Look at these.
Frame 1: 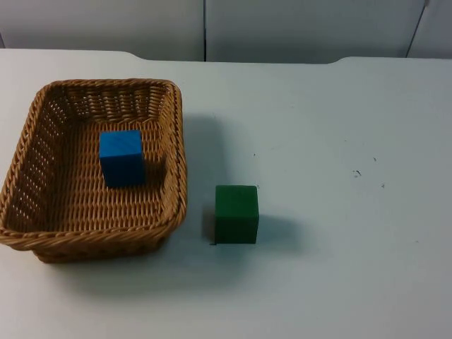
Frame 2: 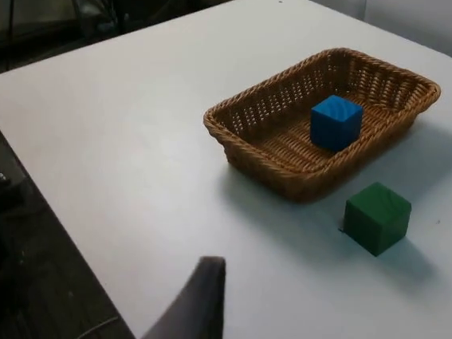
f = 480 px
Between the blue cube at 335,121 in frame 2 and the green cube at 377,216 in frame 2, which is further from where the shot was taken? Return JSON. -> {"estimate": "blue cube"}
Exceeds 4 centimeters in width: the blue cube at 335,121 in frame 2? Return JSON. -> {"estimate": true}
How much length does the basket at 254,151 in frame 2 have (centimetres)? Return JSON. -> {"estimate_cm": 29.2}
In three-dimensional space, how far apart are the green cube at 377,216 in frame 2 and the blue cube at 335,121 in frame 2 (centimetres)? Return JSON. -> {"estimate_cm": 15.8}
